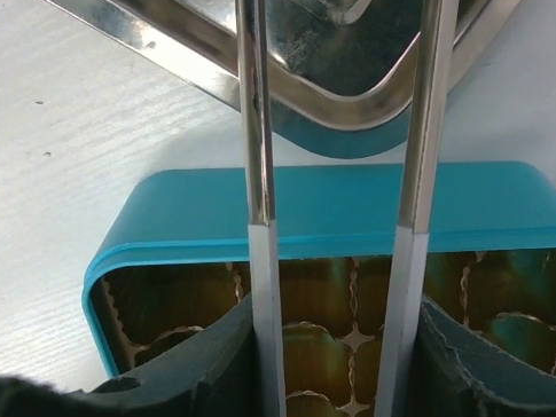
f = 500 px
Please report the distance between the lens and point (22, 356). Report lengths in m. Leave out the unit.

0.267

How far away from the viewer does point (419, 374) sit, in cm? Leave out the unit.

9.2

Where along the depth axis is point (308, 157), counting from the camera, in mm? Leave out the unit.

202

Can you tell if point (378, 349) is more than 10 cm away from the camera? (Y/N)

Y

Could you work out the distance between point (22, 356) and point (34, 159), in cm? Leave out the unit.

11.7

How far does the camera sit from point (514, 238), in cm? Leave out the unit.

15.3

